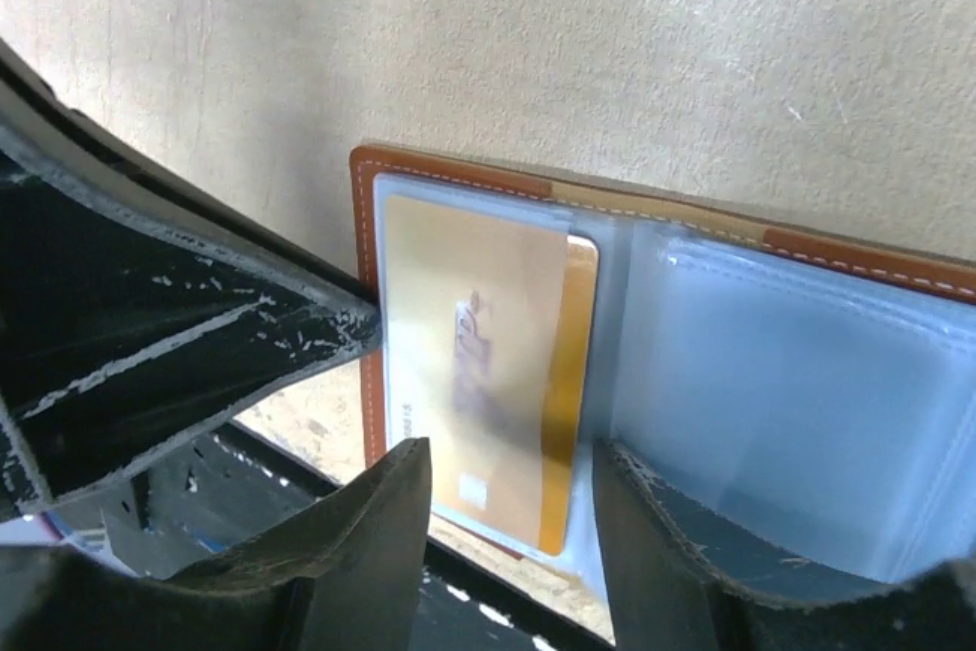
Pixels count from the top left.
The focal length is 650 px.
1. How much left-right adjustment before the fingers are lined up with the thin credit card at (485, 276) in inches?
Something like 0.2 inches left.
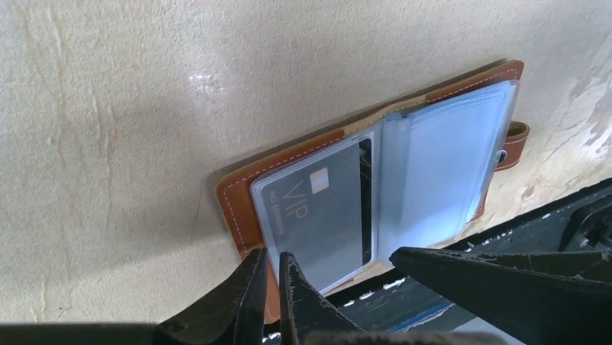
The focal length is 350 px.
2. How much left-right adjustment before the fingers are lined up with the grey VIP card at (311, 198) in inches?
Something like 0.7 inches right.
